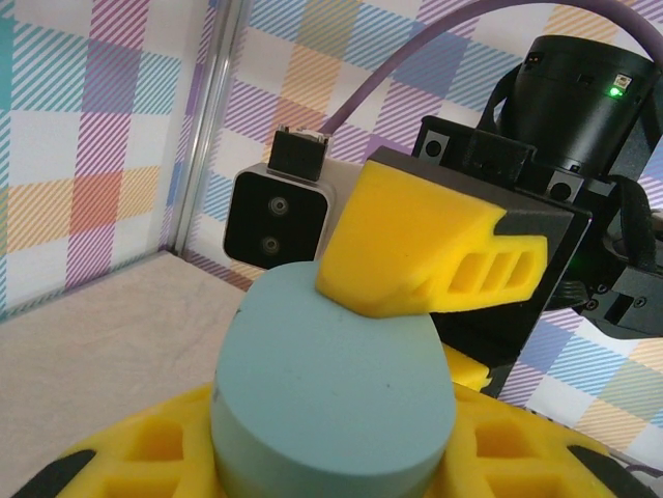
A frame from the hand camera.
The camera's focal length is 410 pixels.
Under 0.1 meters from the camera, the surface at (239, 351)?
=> yes
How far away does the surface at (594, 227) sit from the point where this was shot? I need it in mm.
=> 213 millimeters
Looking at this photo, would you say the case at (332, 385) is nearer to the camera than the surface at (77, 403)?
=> yes
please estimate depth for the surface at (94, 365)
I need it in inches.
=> 19.2 inches
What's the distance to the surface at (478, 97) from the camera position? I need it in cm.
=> 61.9 centimeters
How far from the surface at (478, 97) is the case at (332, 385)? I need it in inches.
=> 25.8 inches
